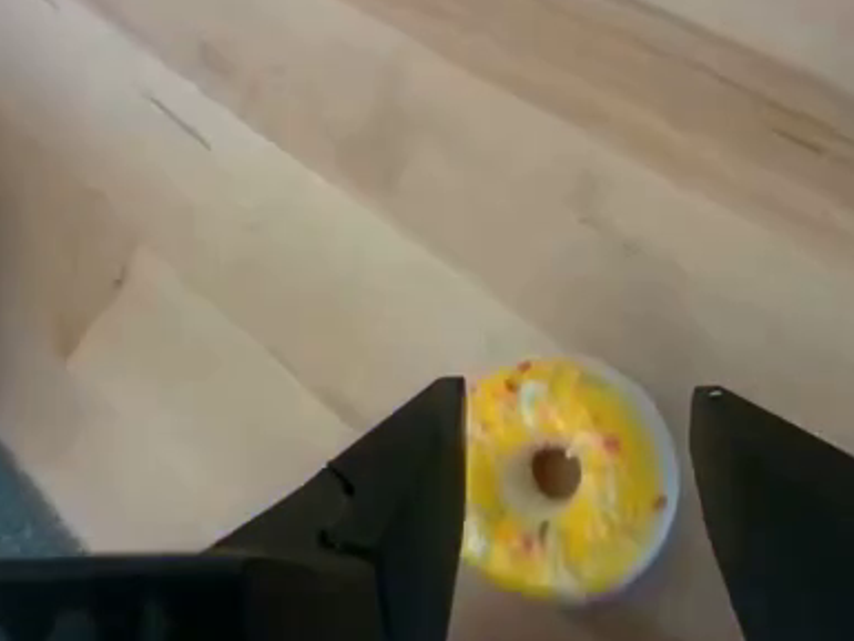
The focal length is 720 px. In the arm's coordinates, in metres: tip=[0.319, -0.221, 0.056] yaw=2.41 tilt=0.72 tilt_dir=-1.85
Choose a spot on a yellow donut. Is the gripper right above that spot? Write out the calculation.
Yellow donut: at (562, 480)
Going straight down, the gripper lands at: (644, 434)
Offset right in the picture ≈ -0.019 m
Offset up in the picture ≈ -0.009 m
Picture right, in the arm's axes = (cos(yaw), sin(yaw)) = (cos(2.41), sin(2.41)) = (-0.744, 0.668)
Picture up, in the arm's axes = (-sin(yaw), cos(yaw)) = (-0.668, -0.744)
Move = offset right × picture right + offset up × picture up = -0.019 × (-0.744, 0.668) + (-0.009) × (-0.668, -0.744) = (0.020, -0.006) m
Goal = tip + move = (0.319, -0.221) + (0.020, -0.006) = (0.339, -0.227) m
Distance to move = √(0.020² + (-0.006)²) = 0.021 m
Lined up (within 0.02 m)? 0.021 ≥ 0.02, so no
